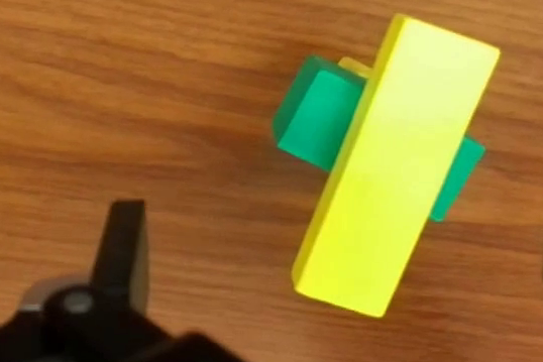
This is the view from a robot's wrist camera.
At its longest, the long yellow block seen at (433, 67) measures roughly 0.088 m.
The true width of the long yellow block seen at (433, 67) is 0.031 m.
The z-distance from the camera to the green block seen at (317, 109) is 0.231 m.
